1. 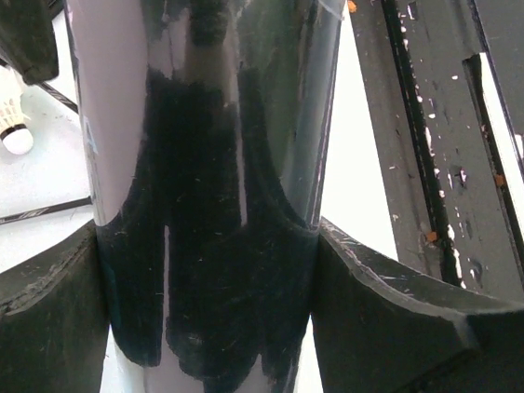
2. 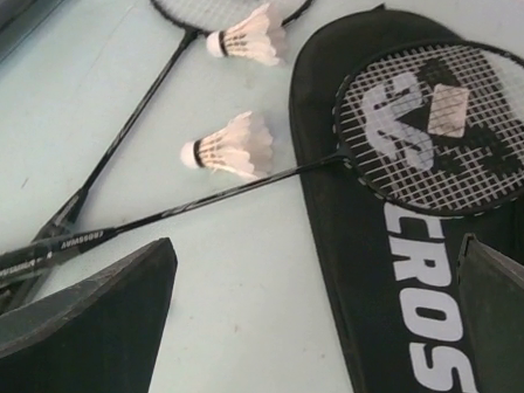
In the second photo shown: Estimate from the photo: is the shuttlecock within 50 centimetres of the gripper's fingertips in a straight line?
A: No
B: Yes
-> B
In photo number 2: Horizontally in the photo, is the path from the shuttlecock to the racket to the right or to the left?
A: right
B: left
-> A
